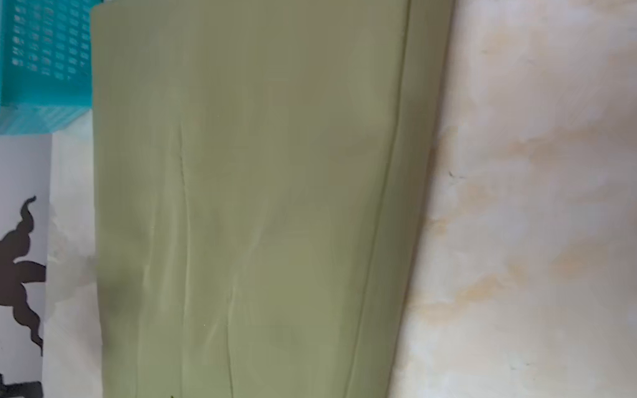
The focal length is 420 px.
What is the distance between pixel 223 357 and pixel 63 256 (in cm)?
46.0

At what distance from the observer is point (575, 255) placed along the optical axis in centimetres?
14.3

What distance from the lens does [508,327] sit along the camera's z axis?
0.510 feet

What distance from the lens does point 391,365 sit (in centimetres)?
19.1

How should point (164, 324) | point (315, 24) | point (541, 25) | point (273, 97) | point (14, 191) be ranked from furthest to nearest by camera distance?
1. point (14, 191)
2. point (164, 324)
3. point (273, 97)
4. point (315, 24)
5. point (541, 25)

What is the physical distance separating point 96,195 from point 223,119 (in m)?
0.267

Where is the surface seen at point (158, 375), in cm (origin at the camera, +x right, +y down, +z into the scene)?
(-13.8, 14.3, 35.2)

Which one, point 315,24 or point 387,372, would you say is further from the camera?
point 315,24

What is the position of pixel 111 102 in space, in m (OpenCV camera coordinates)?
(-0.227, -0.098, 0.468)

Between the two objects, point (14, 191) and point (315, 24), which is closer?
point (315, 24)

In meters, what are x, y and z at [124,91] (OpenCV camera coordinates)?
(-0.207, -0.105, 0.456)

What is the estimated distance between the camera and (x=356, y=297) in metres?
0.203

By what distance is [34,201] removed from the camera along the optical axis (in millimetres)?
718

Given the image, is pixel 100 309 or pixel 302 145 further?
pixel 100 309

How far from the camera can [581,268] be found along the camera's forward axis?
0.141 metres

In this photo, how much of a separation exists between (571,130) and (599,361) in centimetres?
7.3

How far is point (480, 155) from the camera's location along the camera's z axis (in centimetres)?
17.1

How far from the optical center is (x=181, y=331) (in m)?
0.320

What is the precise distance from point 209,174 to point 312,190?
0.106 metres

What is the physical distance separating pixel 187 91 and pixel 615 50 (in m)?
0.288

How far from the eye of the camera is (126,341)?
41.2 cm

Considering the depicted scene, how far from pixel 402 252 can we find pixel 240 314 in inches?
4.64

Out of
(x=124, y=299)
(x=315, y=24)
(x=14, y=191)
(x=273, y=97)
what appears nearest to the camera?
(x=315, y=24)
